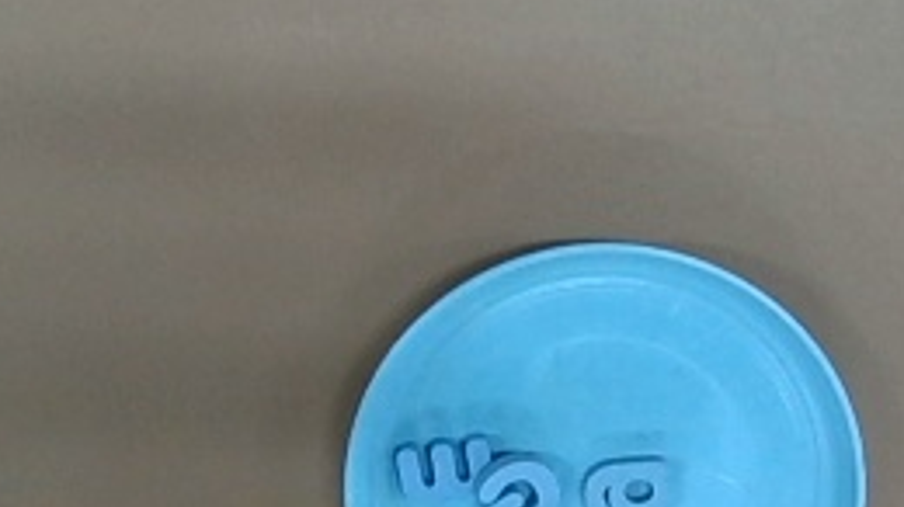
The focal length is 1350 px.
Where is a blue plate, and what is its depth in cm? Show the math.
Position in the image: (606, 456)
Opposite edges: (345, 487), (864, 487)
Apparent span = 864 - 345 = 519 px
Physical span ≈ 19.8 cm
Depth = focal length * physical span / apparent span = 1350 * 19.8 / 519 = 51.5 cm
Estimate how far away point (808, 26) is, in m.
0.491
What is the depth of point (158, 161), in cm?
50.7
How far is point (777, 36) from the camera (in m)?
0.492
